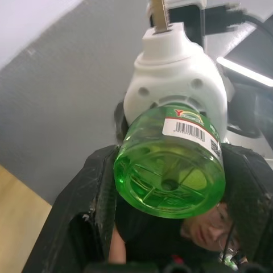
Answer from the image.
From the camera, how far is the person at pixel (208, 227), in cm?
70.3 centimetres.

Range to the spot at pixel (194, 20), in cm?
14.8 centimetres.

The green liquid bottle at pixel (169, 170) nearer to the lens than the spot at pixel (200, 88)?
Yes.

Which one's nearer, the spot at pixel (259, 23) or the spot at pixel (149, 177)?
The spot at pixel (149, 177).

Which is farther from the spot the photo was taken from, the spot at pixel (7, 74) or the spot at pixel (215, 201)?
The spot at pixel (7, 74).

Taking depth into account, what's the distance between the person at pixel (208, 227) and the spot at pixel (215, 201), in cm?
69.7 centimetres.

